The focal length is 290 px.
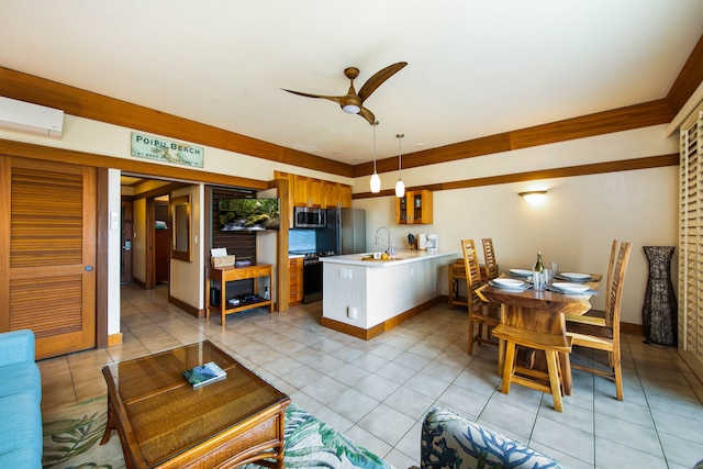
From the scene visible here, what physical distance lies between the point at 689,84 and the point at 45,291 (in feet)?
22.3

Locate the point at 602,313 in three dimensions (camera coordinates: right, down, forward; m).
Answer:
(2.49, 0.78, 2.83)

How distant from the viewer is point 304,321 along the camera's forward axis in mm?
4203

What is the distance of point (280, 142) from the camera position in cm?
494

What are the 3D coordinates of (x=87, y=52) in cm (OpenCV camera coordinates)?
(-230, -159, 248)

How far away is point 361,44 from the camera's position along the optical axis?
2377 millimetres

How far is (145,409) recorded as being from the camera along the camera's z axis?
4.71ft

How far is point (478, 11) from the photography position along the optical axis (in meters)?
2.04

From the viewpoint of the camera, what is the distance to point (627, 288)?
12.0 feet

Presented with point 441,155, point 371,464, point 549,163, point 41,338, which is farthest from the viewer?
point 441,155

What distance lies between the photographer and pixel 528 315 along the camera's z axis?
2508mm

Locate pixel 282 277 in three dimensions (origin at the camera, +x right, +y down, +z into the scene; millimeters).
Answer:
(-1131, 705, 4695)

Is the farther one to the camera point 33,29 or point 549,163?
point 549,163

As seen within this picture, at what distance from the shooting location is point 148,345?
11.0ft

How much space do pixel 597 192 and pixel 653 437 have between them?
3.08m

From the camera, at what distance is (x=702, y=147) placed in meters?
2.61

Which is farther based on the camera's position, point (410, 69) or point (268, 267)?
point (268, 267)

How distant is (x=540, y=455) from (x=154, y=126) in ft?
15.2

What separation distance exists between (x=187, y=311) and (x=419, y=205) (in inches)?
175

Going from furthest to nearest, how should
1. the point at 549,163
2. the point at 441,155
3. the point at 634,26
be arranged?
the point at 441,155, the point at 549,163, the point at 634,26

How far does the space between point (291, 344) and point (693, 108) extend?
4.73 metres

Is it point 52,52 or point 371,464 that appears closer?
point 371,464

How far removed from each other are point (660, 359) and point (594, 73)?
299cm
